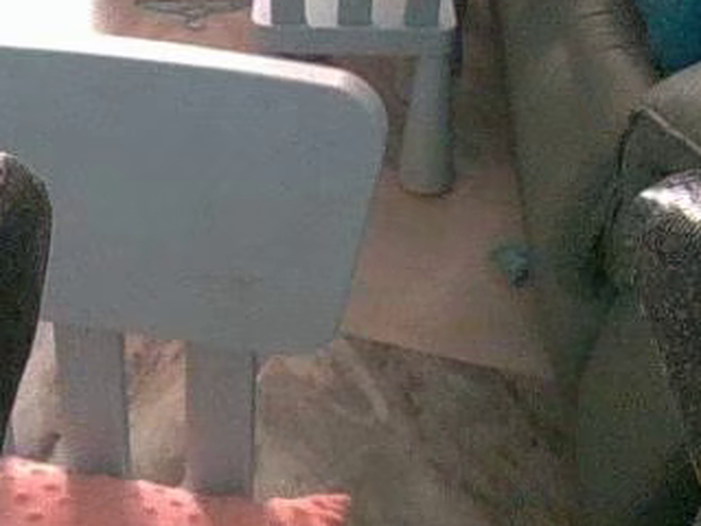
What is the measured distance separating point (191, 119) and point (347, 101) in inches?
3.38

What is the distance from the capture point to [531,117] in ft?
3.042

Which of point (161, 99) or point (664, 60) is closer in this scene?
point (161, 99)

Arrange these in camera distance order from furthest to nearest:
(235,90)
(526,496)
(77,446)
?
(526,496), (77,446), (235,90)

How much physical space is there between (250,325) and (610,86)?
1.433 feet

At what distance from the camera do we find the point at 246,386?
578 millimetres

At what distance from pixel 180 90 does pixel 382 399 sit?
0.660 metres

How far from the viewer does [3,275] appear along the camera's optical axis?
0.084m

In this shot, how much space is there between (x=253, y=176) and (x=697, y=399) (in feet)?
1.320

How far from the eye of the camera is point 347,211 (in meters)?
0.488

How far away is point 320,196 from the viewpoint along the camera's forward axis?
1.592 feet

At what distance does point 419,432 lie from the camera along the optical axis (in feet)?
3.397

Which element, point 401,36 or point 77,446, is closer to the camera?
point 77,446

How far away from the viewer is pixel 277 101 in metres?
0.458

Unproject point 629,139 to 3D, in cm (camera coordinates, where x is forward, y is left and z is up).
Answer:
(70.0, -21.4, 9.5)

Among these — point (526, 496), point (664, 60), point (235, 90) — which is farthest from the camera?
point (526, 496)

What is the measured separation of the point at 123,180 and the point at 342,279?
0.137 meters

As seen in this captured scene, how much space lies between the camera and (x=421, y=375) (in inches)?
42.95

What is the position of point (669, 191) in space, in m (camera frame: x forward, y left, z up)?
(0.100, -0.034, 0.008)

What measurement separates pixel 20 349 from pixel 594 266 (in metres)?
0.774

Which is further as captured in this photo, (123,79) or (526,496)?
(526,496)

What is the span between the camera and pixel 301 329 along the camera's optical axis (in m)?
0.541

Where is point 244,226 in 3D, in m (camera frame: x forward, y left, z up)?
(0.503, 0.060, 0.020)
